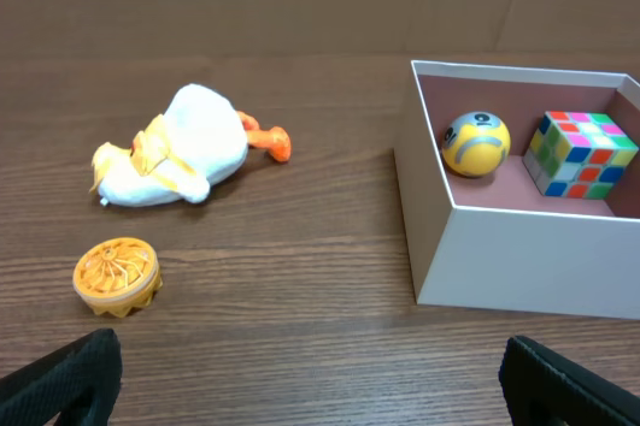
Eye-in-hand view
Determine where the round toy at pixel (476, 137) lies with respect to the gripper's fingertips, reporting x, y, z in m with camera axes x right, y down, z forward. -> (0.140, -0.097, 0.238)
